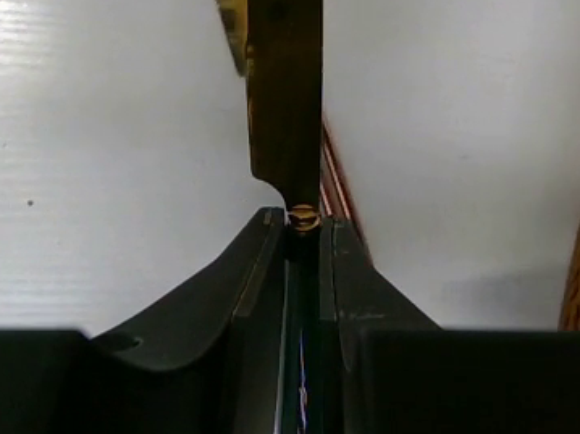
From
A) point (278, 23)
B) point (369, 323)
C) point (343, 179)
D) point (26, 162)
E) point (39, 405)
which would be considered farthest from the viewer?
point (343, 179)

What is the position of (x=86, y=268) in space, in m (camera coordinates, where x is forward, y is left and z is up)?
(0.281, 0.087, -0.022)

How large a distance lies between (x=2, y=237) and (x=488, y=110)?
0.236 m

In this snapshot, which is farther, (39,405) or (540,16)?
(540,16)

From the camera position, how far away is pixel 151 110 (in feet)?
0.880

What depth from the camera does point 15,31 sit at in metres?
0.243

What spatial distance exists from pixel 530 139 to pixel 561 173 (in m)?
0.032

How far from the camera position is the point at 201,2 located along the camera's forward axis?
0.261 m

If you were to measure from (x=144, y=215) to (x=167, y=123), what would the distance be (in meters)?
0.042

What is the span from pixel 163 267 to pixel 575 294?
236mm

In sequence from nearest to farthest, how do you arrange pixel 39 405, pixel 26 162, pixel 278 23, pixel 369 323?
1. pixel 39 405
2. pixel 369 323
3. pixel 278 23
4. pixel 26 162

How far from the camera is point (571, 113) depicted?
1.115 feet

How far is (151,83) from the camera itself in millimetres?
265

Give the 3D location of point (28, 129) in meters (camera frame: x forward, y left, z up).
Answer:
(0.256, 0.104, 0.035)

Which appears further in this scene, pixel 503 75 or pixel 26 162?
pixel 503 75

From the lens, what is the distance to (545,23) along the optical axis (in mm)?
317

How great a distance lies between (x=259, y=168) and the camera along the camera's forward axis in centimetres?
13.9

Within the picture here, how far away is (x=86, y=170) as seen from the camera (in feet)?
0.878

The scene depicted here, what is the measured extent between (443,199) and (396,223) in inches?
1.14

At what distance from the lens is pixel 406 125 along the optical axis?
1.014 feet

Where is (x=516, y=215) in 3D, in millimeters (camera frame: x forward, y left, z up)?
(347, -126, 1)

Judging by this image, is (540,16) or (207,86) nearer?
(207,86)

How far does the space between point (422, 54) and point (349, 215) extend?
0.086 metres
